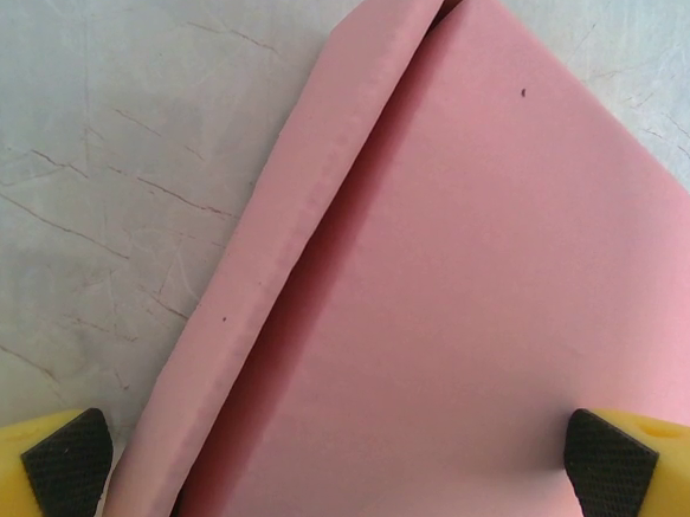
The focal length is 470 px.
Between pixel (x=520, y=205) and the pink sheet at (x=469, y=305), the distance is 21 mm.
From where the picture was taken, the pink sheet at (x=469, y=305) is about 83 mm away.
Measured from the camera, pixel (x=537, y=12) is 119 mm away.
